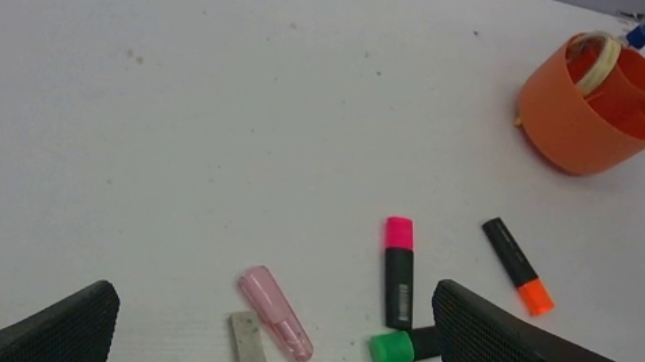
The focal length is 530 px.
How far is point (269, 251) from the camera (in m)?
0.453
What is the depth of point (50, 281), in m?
0.382
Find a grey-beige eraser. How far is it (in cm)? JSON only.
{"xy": [245, 322], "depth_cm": 41.2}
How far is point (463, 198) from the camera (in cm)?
55.7
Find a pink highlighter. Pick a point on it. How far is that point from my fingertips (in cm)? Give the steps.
Where the fingertips would meet: at (268, 318), depth ≈ 14.8 cm
Pink highlighter: at (257, 284), depth ≈ 43.1 cm
Ahead = object depth - fingertip depth = 43.1 - 14.8 = 28.3 cm
Right of the fingertips ≈ -2.5 cm
Down from the fingertips ≈ 1.9 cm
Total distance = √(ahead² + right² + down²) = √(28.3² + (-2.5)² + 1.9²) = 28.5 cm
